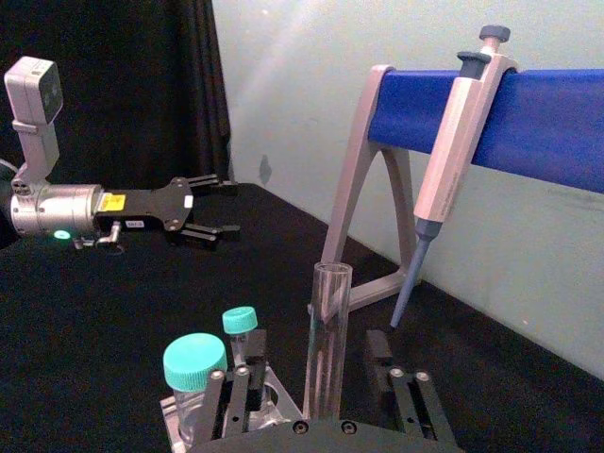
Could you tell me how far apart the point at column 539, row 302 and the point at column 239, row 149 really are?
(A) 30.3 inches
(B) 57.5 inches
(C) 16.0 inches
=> (A) 30.3 inches
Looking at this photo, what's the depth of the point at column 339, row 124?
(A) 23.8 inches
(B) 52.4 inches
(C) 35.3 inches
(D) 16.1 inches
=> (A) 23.8 inches
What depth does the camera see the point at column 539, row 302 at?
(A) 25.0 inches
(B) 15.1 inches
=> (B) 15.1 inches
